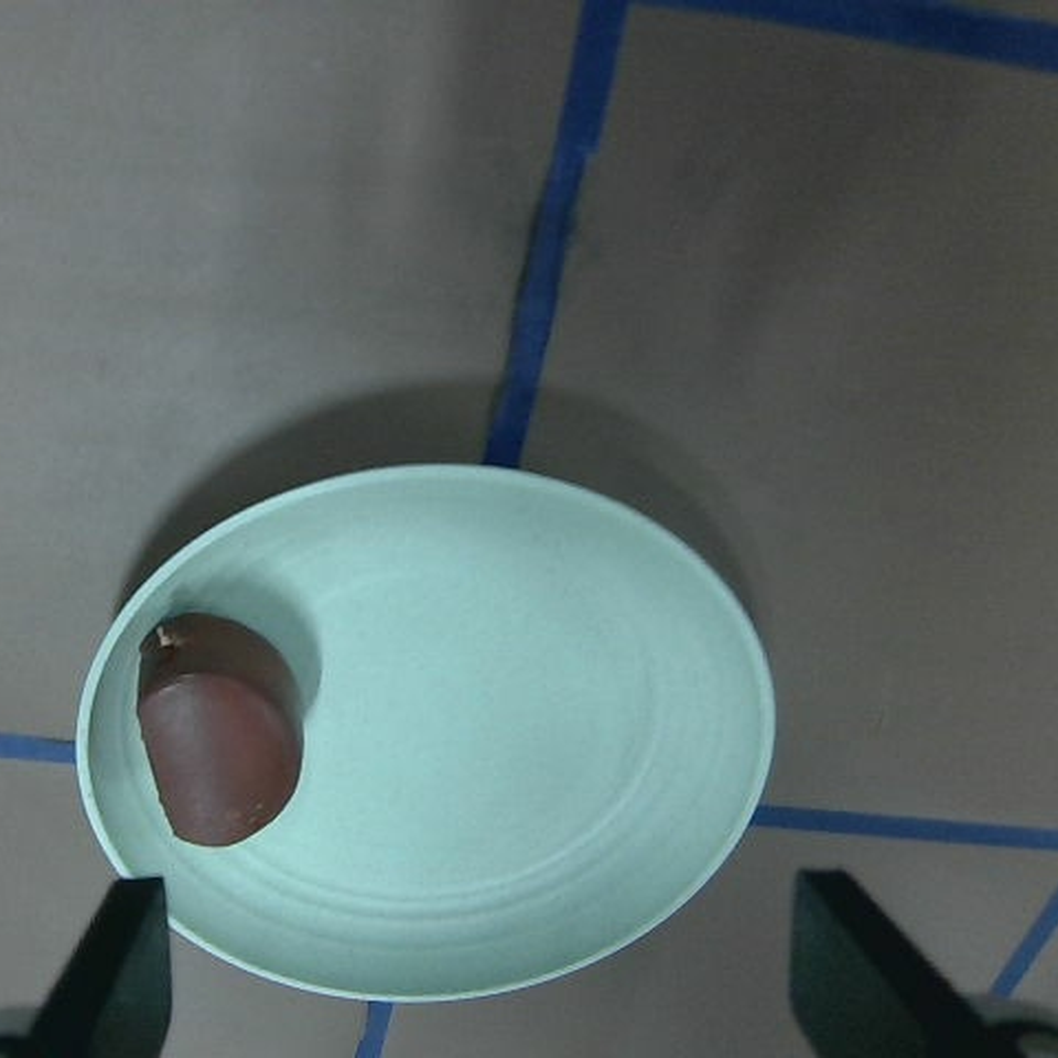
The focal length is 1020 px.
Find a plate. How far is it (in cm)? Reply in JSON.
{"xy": [532, 677], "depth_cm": 30.7}
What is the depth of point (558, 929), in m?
0.340
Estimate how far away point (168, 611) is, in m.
0.276
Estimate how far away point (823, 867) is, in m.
0.357
